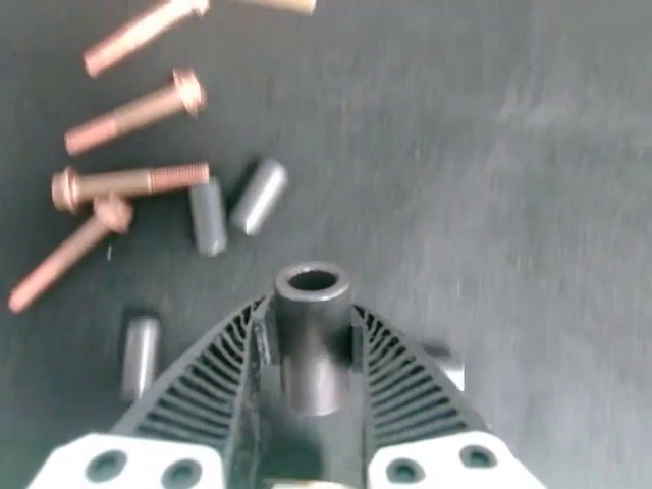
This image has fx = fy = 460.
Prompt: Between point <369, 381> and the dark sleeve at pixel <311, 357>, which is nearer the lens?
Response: Point <369, 381>

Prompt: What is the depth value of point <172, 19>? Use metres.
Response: Approximately 0.251 m

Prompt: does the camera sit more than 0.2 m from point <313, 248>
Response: Yes

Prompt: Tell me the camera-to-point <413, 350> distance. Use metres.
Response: Approximately 0.108 m

